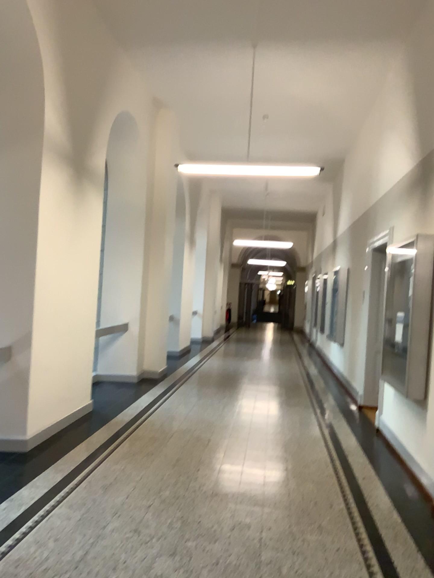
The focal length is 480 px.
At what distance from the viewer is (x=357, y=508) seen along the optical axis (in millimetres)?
3596

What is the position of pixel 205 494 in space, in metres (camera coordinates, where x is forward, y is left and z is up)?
(3.67, 0.09, -1.57)

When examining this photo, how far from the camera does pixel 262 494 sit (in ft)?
12.2

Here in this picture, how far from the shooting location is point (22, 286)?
4.41 m

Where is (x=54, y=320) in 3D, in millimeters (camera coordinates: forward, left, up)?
(4832, 1637, -333)

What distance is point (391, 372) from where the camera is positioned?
4.87 meters

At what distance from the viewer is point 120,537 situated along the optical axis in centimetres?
298

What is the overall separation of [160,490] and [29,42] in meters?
3.94

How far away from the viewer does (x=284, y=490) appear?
12.6 ft

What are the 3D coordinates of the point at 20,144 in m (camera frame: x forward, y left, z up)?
(4.38, 1.79, 1.30)

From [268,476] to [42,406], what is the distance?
7.41ft

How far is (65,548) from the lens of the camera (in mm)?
2822

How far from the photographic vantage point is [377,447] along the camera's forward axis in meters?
4.91

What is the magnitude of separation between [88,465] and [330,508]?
6.56ft

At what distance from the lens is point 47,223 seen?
4590 millimetres

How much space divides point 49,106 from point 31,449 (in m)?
3.20
